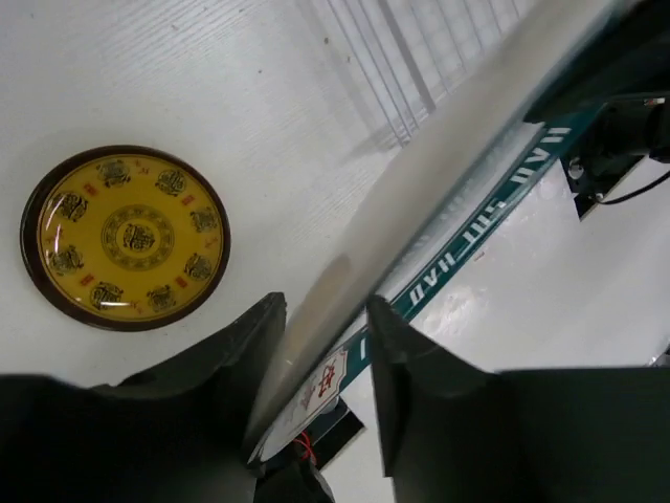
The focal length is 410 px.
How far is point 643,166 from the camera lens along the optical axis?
61.0cm

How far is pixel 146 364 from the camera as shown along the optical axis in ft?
1.183

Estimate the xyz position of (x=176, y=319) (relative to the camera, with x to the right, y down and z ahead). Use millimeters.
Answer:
(-138, 53, 349)

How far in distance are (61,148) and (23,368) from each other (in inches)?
6.92

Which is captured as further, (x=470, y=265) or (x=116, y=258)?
(x=470, y=265)

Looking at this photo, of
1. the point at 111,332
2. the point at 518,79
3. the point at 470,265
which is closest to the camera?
the point at 518,79

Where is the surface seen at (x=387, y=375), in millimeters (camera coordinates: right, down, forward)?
(9, 22, 76)

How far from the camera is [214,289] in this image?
358mm

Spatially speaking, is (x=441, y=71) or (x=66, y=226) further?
(x=441, y=71)

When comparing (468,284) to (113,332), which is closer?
(113,332)

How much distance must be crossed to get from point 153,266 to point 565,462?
35.9cm

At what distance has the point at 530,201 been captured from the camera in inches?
20.45

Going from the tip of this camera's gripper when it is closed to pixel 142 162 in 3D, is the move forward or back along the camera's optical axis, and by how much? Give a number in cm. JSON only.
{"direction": "forward", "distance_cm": 17.3}

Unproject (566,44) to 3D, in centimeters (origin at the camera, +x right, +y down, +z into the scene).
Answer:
(6.9, -6.4, 12.3)

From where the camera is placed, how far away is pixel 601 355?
2.155 ft

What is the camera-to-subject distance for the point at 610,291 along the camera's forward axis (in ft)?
2.079

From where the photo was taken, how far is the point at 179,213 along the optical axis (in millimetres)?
346

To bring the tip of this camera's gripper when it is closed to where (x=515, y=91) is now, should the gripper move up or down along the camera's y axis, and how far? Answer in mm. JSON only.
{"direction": "up", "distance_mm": 70}

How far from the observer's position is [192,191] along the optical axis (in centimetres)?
34.3

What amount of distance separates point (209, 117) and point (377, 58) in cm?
17.4

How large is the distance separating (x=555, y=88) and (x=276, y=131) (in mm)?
280

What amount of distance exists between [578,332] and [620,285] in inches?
4.29

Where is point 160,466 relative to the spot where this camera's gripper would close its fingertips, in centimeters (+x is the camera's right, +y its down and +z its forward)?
(-1.3, 0.6, -10.6)

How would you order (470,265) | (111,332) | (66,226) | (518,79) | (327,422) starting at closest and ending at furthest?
(518,79), (66,226), (111,332), (327,422), (470,265)

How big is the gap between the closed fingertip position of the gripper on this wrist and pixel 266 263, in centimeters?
25.0

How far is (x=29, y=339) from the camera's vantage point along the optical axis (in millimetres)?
320

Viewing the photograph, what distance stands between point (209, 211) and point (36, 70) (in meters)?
0.154
